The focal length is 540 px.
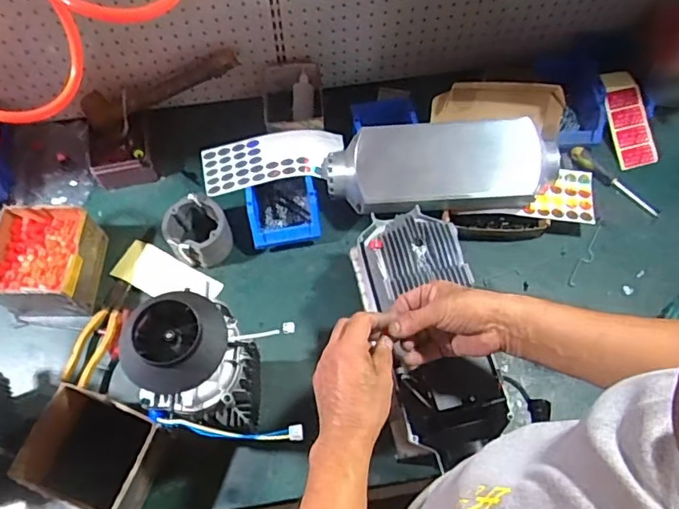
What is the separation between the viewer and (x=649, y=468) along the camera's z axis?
236 mm

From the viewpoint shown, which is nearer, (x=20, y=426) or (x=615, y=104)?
(x=20, y=426)

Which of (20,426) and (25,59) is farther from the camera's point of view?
(25,59)

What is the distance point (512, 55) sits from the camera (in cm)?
110.1

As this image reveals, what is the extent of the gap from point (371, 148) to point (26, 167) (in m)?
0.651

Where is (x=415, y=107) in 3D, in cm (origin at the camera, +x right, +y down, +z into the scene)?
(14.1, -27.1, 100.1)

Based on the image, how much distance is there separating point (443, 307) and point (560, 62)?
0.784 m

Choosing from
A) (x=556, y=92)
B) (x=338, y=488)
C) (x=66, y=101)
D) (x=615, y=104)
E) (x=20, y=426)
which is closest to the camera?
(x=338, y=488)

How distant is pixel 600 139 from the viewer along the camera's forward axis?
100.9 cm

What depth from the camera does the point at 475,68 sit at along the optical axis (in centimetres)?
111.8

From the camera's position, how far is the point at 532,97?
92.0 centimetres

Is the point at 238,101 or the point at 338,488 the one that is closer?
the point at 338,488

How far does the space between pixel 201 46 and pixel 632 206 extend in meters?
0.833

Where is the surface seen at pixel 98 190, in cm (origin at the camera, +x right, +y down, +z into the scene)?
(-44.6, -11.9, 100.3)

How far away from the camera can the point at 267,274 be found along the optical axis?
3.043ft

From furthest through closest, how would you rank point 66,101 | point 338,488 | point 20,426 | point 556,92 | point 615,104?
point 615,104
point 556,92
point 20,426
point 66,101
point 338,488

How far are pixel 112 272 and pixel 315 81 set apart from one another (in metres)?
0.509

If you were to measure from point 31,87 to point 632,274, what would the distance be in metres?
1.121

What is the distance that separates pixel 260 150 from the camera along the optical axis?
945mm

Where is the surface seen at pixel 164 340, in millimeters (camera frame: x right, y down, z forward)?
(-175, 86, 543)

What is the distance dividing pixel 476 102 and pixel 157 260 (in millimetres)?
609

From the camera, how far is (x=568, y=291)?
91.5cm

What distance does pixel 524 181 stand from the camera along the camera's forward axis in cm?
86.8
